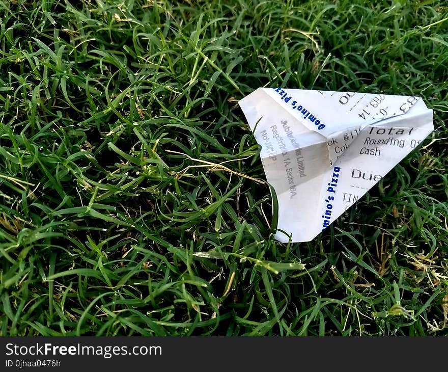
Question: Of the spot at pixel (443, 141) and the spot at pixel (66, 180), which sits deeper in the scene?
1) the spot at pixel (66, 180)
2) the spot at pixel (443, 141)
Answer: 2

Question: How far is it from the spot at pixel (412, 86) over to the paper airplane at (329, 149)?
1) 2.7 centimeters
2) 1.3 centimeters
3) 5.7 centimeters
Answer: 3

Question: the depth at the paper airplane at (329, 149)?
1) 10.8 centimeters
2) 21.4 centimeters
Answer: 2

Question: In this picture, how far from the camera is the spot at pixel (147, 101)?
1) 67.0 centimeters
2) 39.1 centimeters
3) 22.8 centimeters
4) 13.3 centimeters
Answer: 3

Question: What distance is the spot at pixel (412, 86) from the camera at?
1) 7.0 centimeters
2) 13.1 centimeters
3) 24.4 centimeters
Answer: 3

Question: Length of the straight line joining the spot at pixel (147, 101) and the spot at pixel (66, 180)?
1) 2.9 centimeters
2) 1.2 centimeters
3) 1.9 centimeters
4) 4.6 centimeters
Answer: 4

